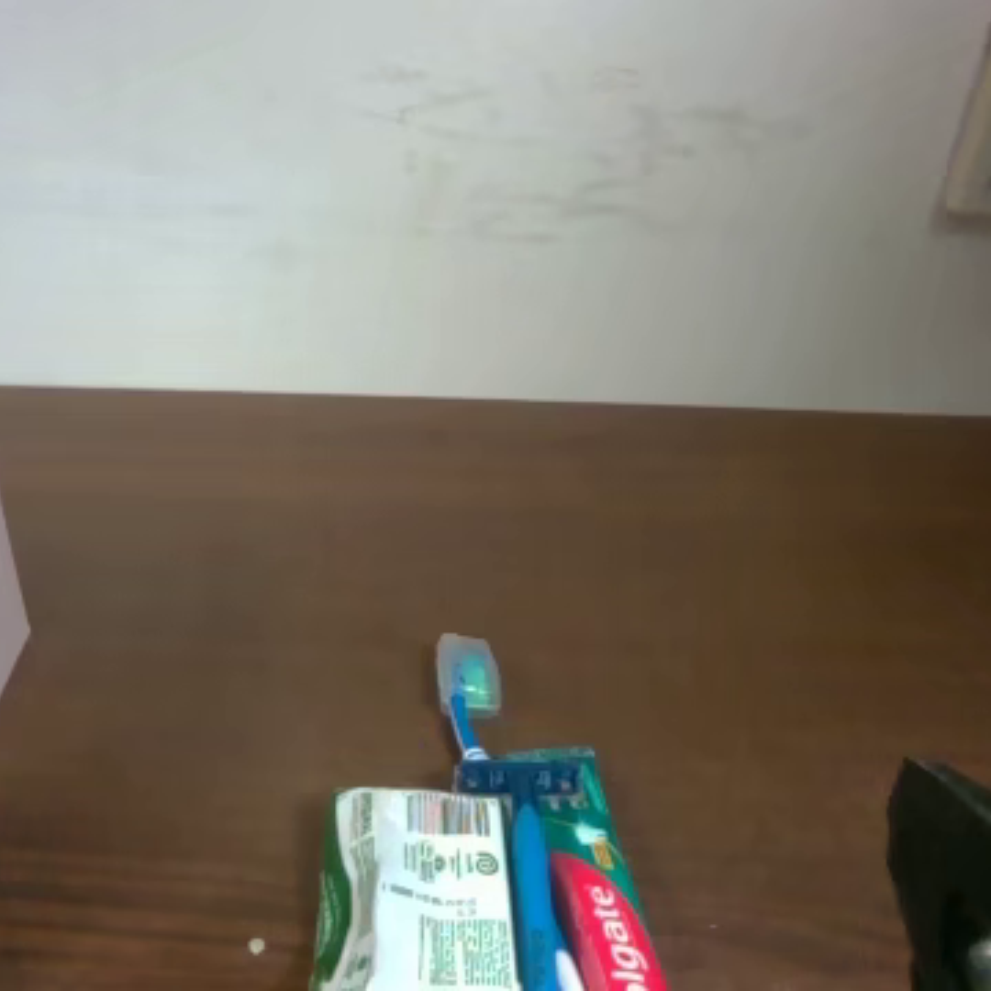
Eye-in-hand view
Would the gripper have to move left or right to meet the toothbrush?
Right.
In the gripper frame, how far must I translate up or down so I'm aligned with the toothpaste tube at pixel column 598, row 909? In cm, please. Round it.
Down by 14cm.
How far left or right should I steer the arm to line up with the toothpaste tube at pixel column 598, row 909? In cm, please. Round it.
Right by 5cm.
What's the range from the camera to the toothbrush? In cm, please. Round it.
29cm.
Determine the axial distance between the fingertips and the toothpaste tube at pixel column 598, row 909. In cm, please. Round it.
11cm.
